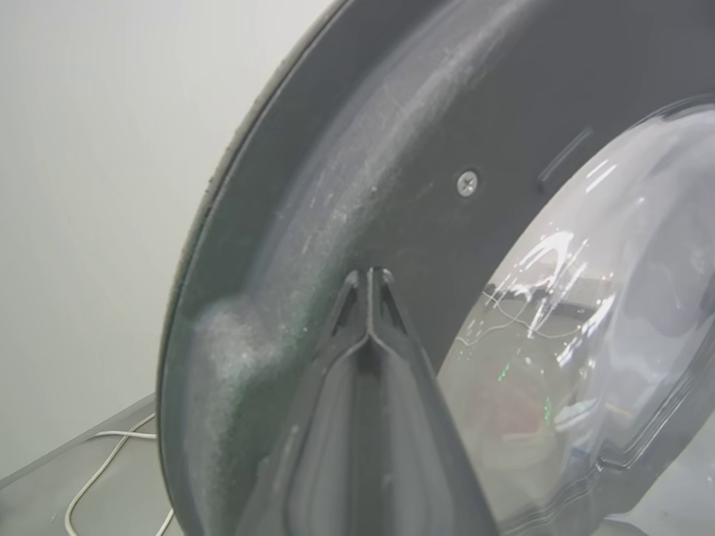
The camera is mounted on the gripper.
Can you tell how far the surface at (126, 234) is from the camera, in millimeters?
The camera is separated from the surface at (126, 234) by 628 mm.

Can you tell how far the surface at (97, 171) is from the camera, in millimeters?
The camera is separated from the surface at (97, 171) by 569 mm.

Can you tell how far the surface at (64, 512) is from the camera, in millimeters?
The camera is separated from the surface at (64, 512) by 621 mm.

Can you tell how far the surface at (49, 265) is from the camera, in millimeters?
The camera is separated from the surface at (49, 265) by 582 mm.

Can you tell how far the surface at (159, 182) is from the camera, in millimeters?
The camera is separated from the surface at (159, 182) by 621 mm.

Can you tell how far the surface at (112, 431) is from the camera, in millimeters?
The camera is separated from the surface at (112, 431) by 752 mm.

